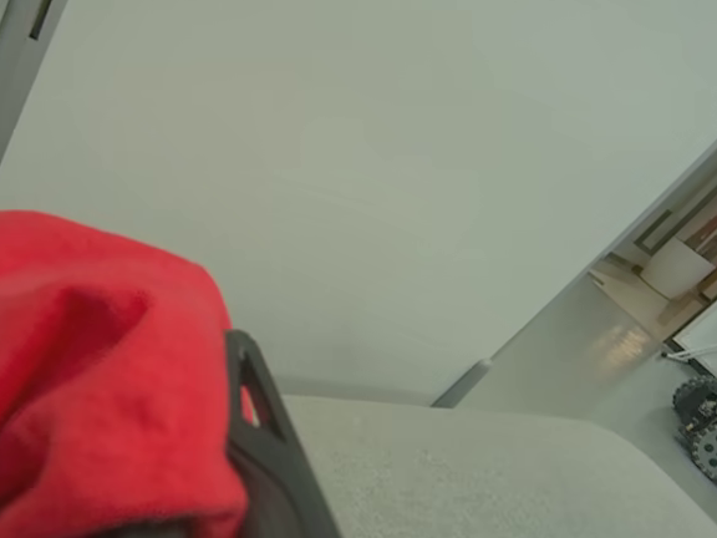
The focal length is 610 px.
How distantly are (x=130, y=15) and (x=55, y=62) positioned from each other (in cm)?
7.0

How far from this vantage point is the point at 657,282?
171.95 inches

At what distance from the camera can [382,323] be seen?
956 mm

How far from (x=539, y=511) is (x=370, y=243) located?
0.37 meters

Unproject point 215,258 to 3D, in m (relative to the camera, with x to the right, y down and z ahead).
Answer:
(-0.160, -0.012, 0.686)

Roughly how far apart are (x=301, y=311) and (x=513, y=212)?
0.32 m

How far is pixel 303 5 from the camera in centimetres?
53.7

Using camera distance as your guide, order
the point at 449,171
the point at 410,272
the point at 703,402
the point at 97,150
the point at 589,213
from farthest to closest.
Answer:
the point at 703,402
the point at 589,213
the point at 410,272
the point at 449,171
the point at 97,150

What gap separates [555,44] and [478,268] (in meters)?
0.35

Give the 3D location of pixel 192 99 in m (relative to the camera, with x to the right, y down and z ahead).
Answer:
(-0.146, -0.153, 0.538)

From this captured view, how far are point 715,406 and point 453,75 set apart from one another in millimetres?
2595

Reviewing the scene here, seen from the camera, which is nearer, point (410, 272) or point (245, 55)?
point (245, 55)

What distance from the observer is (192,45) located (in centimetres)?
50.5

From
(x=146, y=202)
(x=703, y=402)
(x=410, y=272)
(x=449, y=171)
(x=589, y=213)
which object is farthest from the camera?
(x=703, y=402)

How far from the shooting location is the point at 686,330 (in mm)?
3787

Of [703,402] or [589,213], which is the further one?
[703,402]

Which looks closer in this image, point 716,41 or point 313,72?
point 313,72

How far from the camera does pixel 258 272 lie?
74.0 cm

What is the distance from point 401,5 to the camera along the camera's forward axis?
590 mm

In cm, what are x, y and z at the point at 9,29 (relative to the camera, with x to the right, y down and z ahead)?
(-25.8, -18.4, 41.8)

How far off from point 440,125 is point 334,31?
0.639 feet

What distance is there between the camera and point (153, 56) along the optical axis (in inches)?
19.43

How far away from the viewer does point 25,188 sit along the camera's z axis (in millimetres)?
504
